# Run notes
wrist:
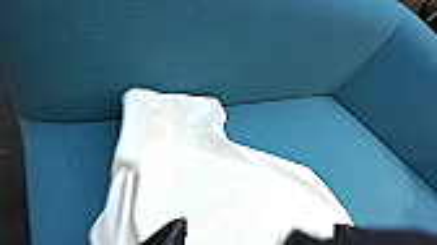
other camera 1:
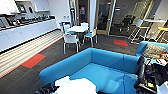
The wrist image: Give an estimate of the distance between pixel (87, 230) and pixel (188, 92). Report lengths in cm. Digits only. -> 30.6
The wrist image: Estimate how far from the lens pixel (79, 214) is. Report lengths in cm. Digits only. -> 36.1
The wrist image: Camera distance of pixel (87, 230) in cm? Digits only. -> 35.5
